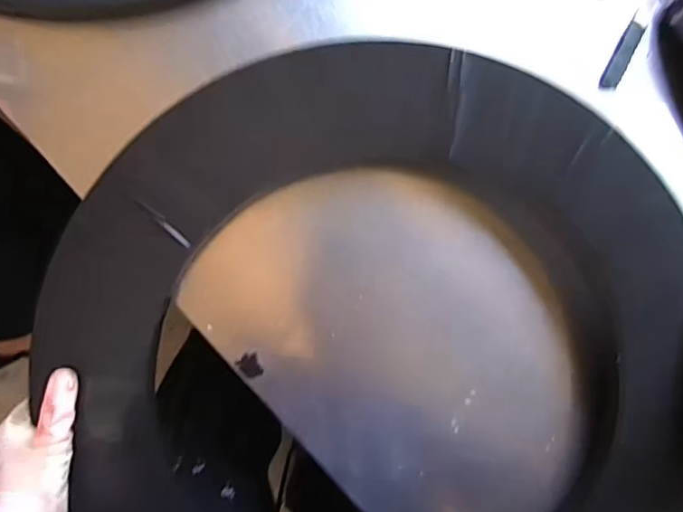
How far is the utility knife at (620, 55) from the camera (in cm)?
51.0
